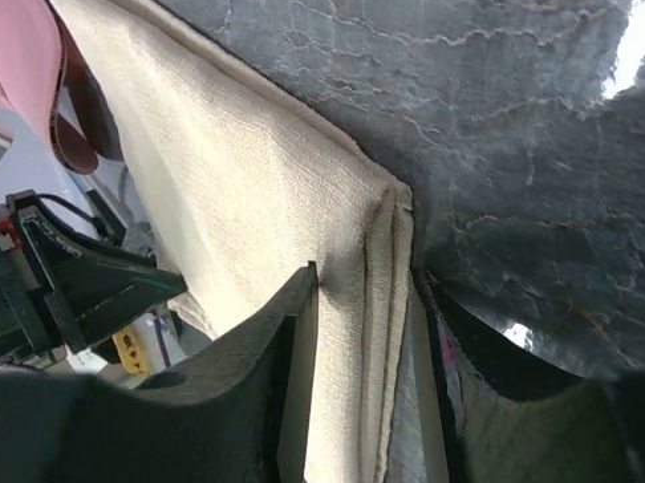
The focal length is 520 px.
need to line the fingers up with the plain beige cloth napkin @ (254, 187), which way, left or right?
left
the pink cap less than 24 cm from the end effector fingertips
no
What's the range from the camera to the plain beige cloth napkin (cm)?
around 19.1 cm
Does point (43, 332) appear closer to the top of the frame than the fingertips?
no
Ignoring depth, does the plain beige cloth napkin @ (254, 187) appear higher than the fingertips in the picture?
yes
